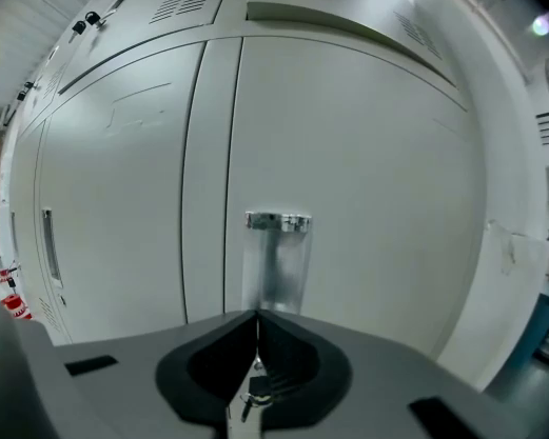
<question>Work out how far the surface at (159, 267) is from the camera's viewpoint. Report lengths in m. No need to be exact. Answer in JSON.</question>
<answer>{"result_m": 0.09}</answer>
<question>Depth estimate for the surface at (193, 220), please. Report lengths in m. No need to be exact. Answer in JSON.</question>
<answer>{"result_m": 0.09}</answer>
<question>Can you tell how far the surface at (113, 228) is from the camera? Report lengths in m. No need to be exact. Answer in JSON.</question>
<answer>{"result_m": 0.09}</answer>
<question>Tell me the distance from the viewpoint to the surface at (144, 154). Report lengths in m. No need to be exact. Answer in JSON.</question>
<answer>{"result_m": 0.09}</answer>
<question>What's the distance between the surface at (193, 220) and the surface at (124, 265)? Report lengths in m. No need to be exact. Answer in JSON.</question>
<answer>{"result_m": 0.08}</answer>
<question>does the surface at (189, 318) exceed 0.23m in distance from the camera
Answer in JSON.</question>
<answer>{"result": false}</answer>
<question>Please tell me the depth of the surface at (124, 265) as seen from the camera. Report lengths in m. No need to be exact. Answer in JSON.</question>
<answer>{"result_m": 0.09}</answer>
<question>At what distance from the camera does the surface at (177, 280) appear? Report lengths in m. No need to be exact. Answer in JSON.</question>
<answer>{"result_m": 0.10}</answer>
